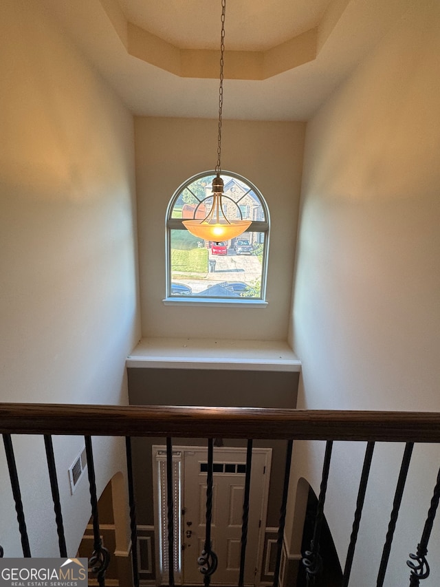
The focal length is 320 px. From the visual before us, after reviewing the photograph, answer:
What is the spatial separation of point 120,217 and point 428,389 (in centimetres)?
285

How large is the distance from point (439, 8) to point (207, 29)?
152cm

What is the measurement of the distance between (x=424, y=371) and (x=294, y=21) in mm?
2367

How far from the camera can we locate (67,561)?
927mm

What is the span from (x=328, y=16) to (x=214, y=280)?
2.72m

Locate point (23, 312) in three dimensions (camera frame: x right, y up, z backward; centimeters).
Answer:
(-101, -10, -167)

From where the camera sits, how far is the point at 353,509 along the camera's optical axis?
6.83 ft

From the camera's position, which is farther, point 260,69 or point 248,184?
point 248,184

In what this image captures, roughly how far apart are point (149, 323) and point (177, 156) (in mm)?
2059

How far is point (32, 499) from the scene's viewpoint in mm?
1788

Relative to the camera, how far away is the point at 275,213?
3.87m

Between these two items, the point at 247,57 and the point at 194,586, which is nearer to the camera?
the point at 247,57

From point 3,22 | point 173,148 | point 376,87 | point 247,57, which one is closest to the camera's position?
point 3,22

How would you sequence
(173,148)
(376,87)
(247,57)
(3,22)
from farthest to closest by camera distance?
(173,148) → (247,57) → (376,87) → (3,22)

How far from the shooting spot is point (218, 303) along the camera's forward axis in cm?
411

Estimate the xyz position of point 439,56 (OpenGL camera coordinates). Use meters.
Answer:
(0.97, 1.05, -1.43)

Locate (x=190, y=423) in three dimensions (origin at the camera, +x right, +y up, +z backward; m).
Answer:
(-0.08, -0.34, -0.84)

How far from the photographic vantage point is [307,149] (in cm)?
354

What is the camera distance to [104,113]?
2668 mm

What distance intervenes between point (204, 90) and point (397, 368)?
106 inches

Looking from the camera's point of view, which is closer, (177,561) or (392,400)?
(392,400)

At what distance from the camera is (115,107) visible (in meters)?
2.93

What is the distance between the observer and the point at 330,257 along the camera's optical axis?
2.74m
